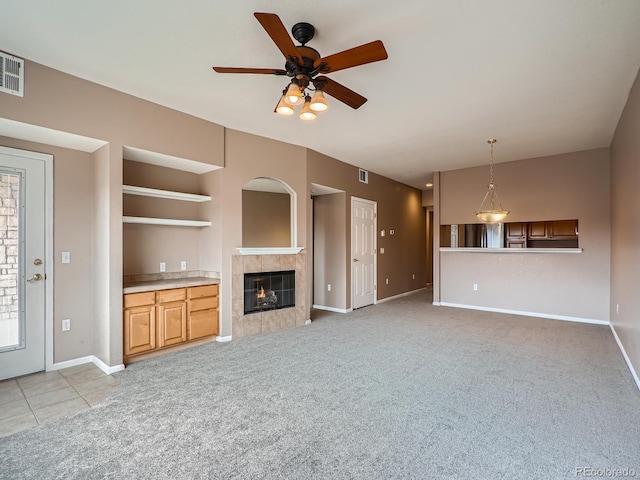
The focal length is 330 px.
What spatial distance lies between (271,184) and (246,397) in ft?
10.5

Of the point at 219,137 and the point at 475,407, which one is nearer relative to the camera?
the point at 475,407

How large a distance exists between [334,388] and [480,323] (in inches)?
133

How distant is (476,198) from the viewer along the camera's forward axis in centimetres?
642

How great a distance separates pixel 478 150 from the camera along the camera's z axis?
17.6 feet

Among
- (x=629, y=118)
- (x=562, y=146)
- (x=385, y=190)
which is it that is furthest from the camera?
(x=385, y=190)

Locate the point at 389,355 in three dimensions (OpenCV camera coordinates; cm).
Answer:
(78, 130, 372)

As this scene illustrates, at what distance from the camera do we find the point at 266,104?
363 cm

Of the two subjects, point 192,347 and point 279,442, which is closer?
point 279,442

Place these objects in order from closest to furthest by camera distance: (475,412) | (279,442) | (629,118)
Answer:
(279,442) → (475,412) → (629,118)

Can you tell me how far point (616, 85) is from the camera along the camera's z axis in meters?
3.18

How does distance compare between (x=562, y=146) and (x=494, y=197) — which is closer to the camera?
(x=562, y=146)

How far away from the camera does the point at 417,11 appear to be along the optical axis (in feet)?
7.20

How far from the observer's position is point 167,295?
3760 mm

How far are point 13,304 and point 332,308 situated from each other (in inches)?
177

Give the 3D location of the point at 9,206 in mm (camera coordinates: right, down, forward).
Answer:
(-2951, -318, 3135)

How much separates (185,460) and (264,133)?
3846 mm

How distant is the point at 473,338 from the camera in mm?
4383

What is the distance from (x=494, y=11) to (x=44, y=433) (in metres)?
4.14

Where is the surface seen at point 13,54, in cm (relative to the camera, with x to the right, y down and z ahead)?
(-254, -154, 273)

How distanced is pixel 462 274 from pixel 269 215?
4041 mm

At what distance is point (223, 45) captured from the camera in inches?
102

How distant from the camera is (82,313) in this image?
11.6ft
